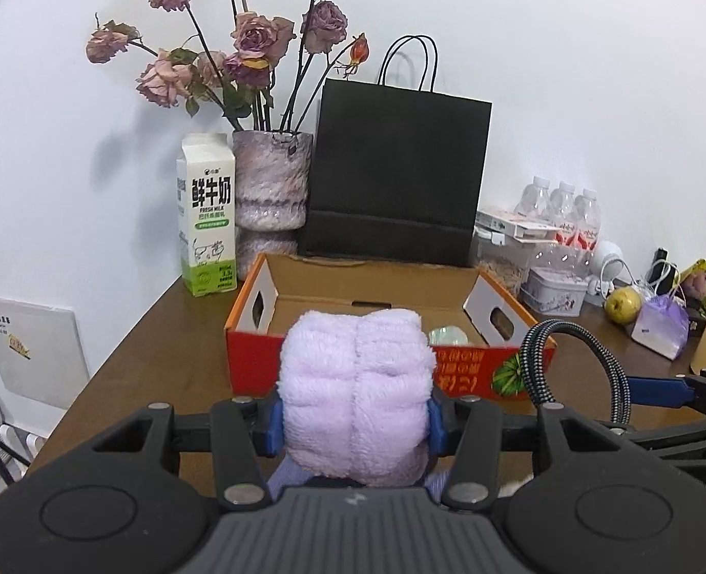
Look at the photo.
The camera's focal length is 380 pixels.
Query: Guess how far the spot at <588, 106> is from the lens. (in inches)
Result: about 23.5 inches
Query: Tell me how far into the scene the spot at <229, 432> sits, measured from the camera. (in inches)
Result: about 3.3 inches
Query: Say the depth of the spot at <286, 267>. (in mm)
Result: about 540 millimetres
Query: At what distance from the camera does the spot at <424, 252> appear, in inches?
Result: about 23.1 inches
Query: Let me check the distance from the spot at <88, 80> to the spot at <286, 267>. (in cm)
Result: about 58.2 centimetres
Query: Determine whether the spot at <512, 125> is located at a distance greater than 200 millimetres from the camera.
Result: yes
